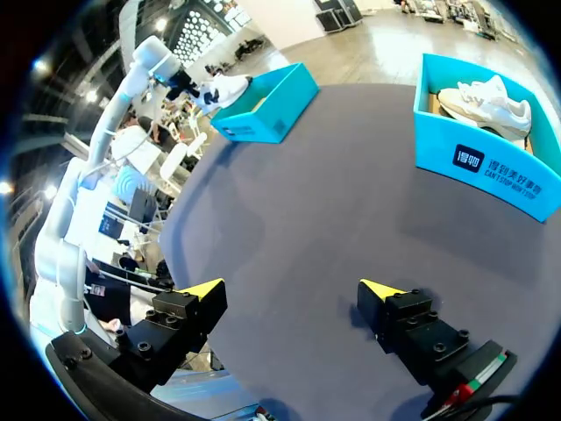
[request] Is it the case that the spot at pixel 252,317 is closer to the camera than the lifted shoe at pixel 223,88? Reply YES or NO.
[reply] YES
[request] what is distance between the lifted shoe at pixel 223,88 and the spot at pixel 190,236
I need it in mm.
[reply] 557
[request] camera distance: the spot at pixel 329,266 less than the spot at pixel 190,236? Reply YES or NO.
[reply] YES
